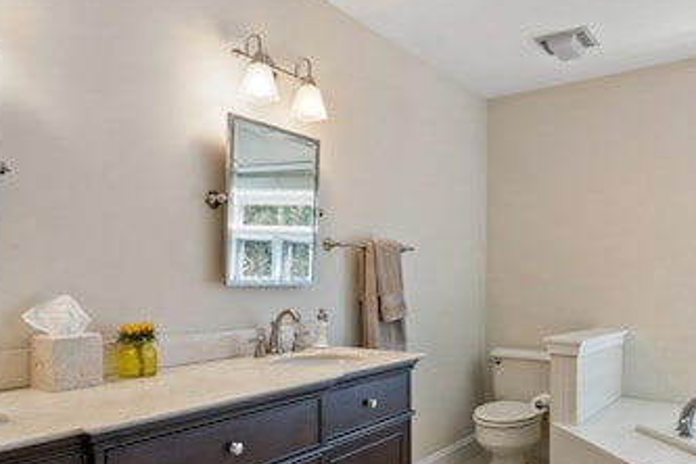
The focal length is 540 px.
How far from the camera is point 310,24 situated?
2.45m

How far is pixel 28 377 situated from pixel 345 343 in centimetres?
136

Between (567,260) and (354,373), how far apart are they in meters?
2.10

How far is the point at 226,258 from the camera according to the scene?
197 cm

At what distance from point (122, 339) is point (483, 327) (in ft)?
8.39

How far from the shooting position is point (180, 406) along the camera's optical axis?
47.6 inches

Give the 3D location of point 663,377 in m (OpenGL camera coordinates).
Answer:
(1.79, -0.83, -2.85)

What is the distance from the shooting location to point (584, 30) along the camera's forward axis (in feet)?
8.83

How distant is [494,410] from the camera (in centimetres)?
294

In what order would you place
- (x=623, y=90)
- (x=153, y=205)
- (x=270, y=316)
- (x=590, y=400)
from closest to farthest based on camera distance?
(x=153, y=205) → (x=270, y=316) → (x=590, y=400) → (x=623, y=90)

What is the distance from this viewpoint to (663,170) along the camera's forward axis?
2976mm

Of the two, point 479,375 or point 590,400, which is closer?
point 590,400

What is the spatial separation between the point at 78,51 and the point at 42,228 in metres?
0.52

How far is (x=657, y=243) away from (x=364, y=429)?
7.13ft

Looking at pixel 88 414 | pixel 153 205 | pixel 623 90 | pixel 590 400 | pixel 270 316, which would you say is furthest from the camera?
pixel 623 90

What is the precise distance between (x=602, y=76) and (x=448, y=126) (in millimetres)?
964

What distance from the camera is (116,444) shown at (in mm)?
1106

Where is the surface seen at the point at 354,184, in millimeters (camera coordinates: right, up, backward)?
(43, 209, -2616)

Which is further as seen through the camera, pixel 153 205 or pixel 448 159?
pixel 448 159

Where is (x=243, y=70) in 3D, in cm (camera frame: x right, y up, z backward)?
(-38, 59, -213)

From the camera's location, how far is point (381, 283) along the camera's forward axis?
8.32 feet

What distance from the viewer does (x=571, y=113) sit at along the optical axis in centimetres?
335

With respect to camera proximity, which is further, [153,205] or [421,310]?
[421,310]
